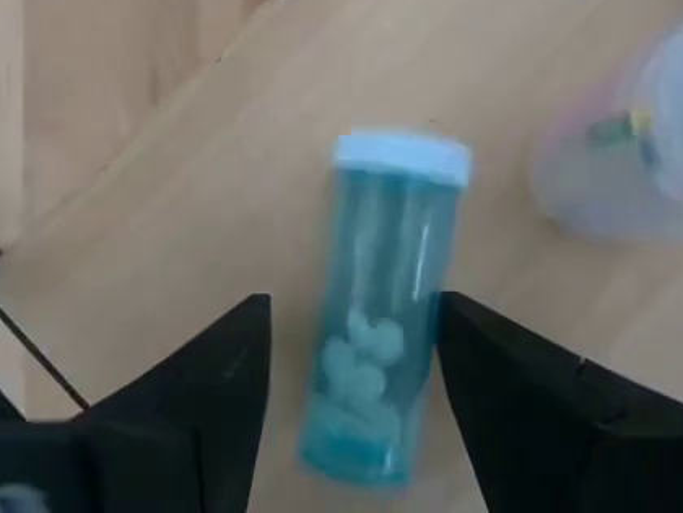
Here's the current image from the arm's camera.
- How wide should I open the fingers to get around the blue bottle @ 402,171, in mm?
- approx. 21 mm
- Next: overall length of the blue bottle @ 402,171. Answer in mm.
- approx. 65 mm
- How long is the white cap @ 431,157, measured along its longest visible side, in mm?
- approx. 27 mm
